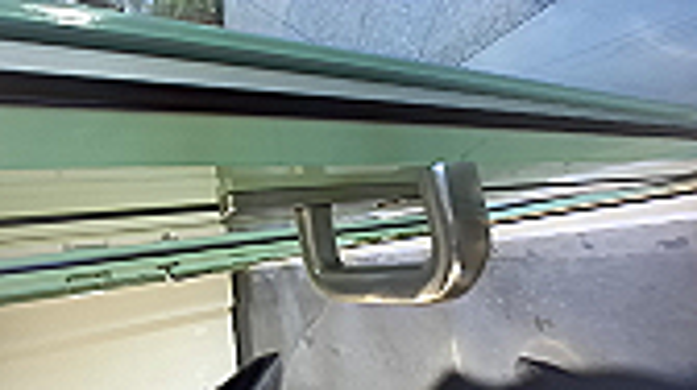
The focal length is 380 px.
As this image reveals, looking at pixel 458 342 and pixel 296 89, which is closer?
pixel 296 89

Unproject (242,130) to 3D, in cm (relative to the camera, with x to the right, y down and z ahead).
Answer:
(-4.4, -2.7, 15.9)

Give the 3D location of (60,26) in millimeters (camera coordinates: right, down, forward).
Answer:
(-97, -57, 126)

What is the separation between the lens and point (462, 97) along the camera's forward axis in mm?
219

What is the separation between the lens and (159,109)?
0.14m

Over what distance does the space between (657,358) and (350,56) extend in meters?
1.26

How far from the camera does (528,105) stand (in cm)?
25.2

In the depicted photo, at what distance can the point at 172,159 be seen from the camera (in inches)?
5.73

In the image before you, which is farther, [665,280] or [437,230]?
[665,280]

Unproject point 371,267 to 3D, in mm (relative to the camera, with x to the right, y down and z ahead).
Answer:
(12, 38, 196)

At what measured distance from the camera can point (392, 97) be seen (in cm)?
19.0

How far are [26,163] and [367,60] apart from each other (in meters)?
0.14

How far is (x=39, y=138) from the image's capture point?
0.396 feet

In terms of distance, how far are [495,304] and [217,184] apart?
145.2 centimetres

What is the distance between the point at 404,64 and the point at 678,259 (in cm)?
112.4

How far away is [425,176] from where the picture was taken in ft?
0.45

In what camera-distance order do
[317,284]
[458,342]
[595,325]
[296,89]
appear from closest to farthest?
[296,89], [317,284], [595,325], [458,342]

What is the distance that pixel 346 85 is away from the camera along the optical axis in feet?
0.59

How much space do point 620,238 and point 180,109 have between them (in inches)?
49.11

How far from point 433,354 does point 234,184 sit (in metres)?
1.76

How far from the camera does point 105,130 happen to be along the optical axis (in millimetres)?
131

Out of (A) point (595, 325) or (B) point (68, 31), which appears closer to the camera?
(B) point (68, 31)

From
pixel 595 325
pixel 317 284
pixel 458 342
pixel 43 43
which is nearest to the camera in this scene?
pixel 43 43
